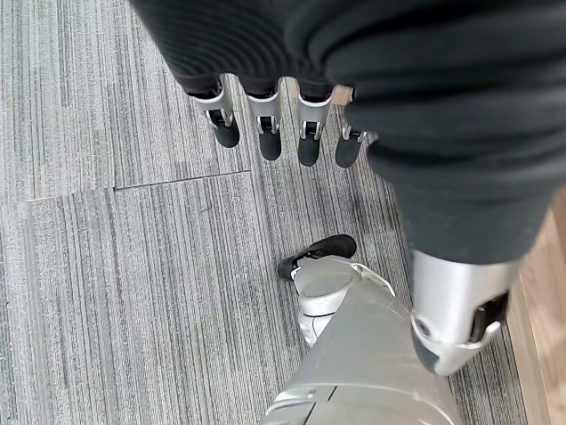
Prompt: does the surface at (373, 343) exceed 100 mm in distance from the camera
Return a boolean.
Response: true

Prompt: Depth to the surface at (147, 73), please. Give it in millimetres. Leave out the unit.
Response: 670

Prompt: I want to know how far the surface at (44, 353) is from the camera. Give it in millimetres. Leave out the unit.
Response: 557

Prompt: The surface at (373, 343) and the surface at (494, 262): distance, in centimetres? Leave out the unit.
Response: 12.4

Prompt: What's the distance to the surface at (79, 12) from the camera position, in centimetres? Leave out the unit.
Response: 69.5

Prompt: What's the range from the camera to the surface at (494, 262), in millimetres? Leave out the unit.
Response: 68

